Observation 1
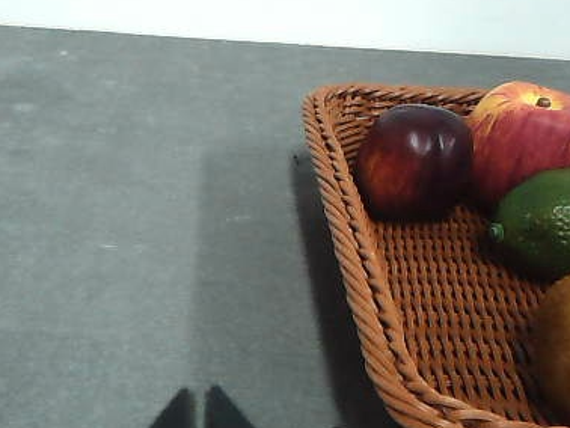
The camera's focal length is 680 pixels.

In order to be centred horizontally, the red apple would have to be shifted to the left.
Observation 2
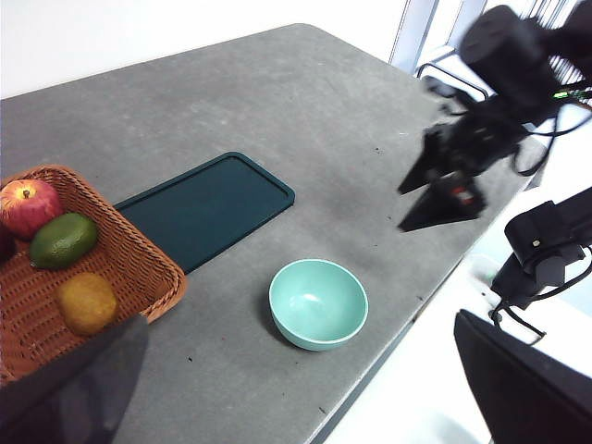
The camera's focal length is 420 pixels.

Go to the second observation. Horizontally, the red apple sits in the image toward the left.
